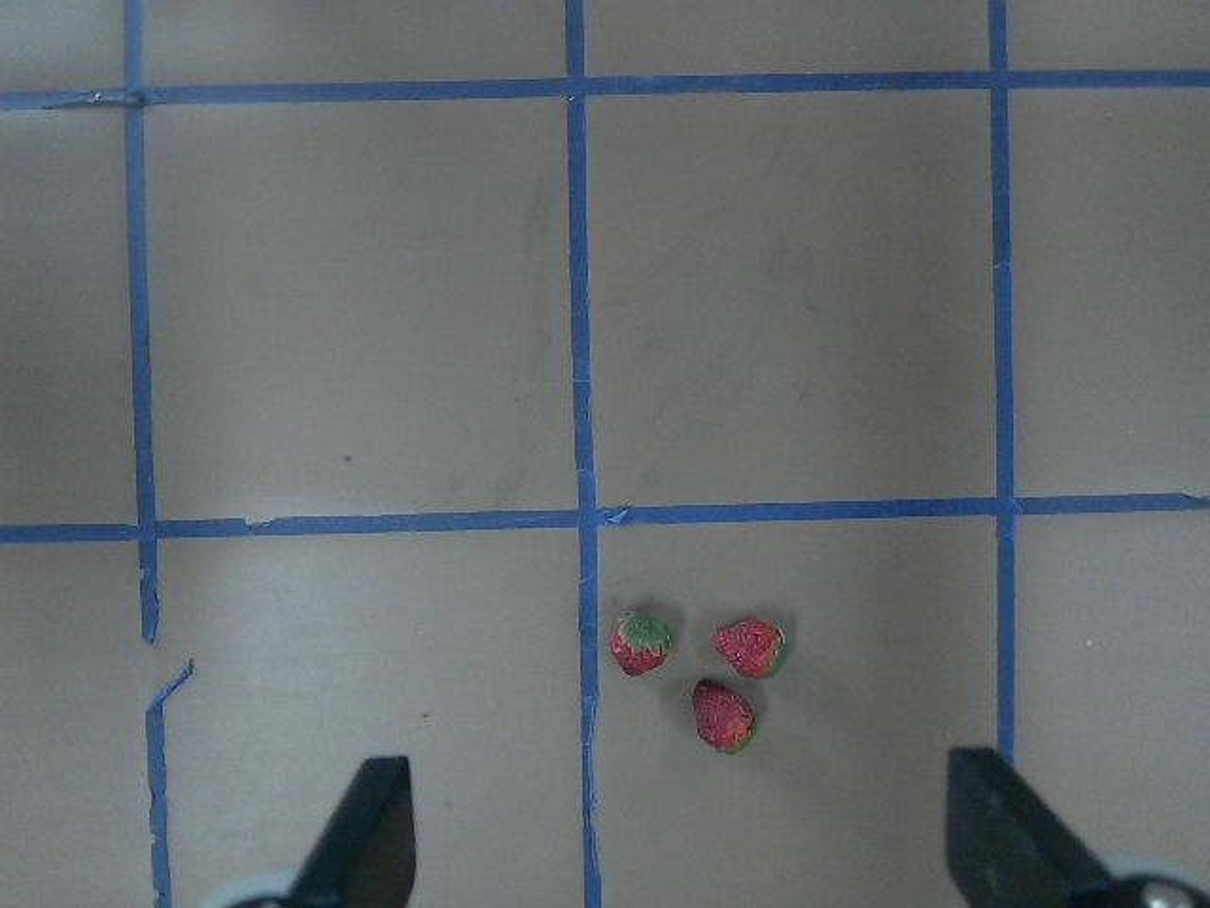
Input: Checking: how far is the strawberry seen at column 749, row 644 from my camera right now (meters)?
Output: 0.470 meters.
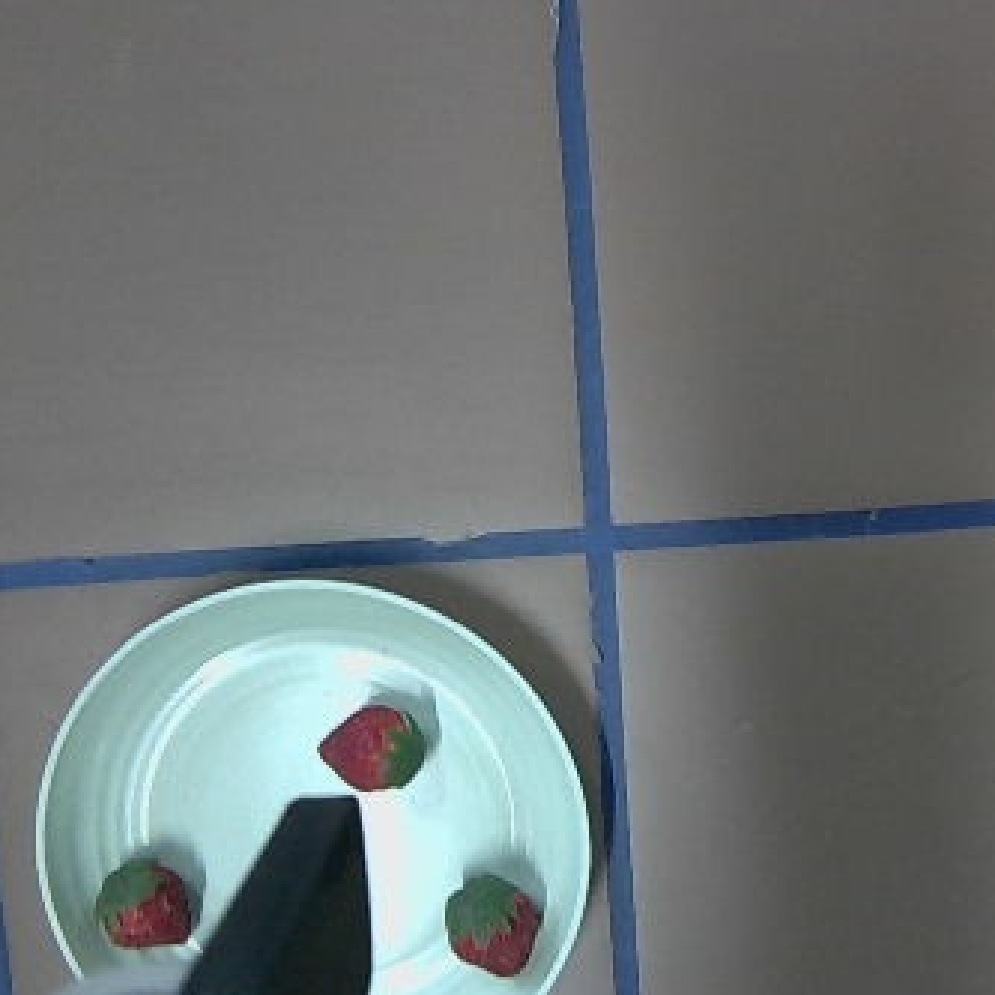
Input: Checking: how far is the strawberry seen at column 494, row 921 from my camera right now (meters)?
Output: 0.491 meters.
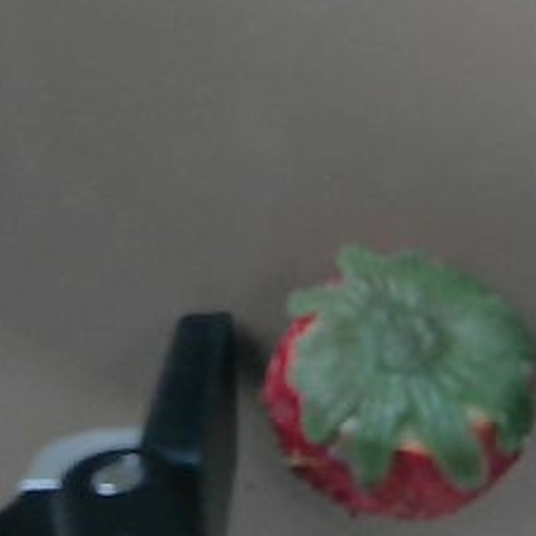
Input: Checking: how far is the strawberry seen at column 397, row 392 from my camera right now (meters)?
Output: 0.130 meters.
